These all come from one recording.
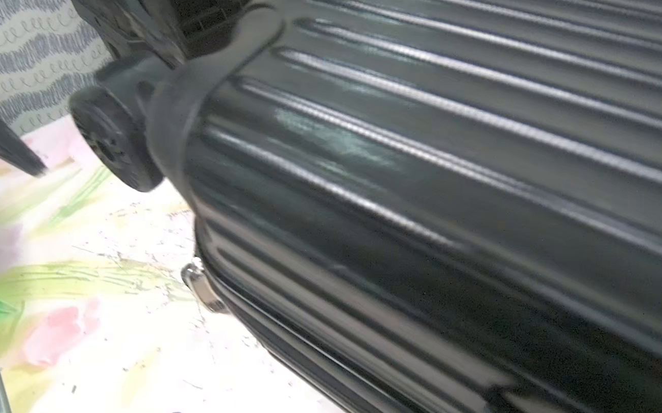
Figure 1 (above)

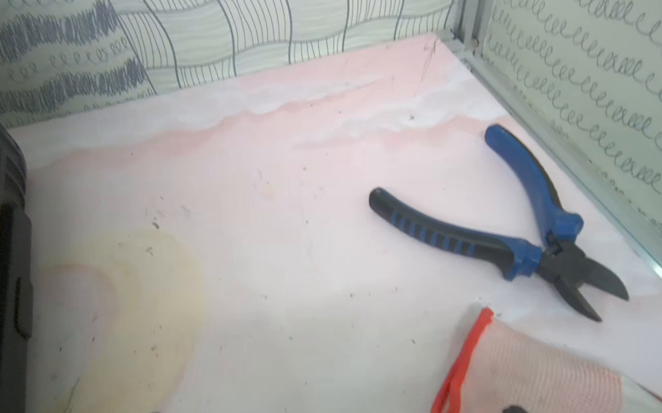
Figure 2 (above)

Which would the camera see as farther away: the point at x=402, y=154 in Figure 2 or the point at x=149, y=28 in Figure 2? The point at x=149, y=28 in Figure 2
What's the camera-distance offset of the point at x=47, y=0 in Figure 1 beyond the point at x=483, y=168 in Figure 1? 38.2 cm
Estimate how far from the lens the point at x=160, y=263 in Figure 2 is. 24.3 cm
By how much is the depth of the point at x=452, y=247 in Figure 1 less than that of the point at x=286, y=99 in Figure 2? 28.8 cm
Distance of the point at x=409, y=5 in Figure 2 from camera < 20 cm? No
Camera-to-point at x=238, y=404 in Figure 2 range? 17.6 cm
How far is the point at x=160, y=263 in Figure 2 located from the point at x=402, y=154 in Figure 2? 20.7 cm
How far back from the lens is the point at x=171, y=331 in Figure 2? 20.8 cm
